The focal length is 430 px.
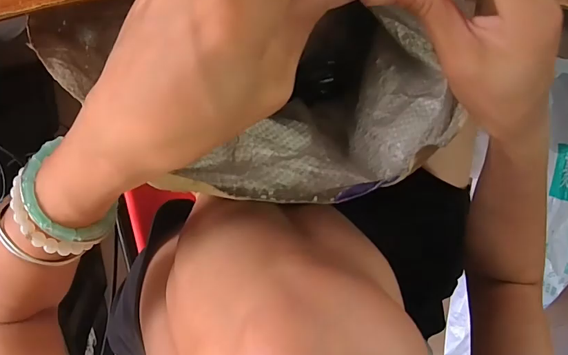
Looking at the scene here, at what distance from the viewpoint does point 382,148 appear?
34.1cm

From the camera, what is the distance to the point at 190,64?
122 mm

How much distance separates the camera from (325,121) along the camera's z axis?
41.6 centimetres

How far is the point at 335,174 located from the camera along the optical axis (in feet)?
1.023

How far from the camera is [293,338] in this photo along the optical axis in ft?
0.446

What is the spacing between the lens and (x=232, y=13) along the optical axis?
0.113 m

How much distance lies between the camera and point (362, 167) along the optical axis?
36.0 cm

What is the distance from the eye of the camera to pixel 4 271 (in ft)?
0.650
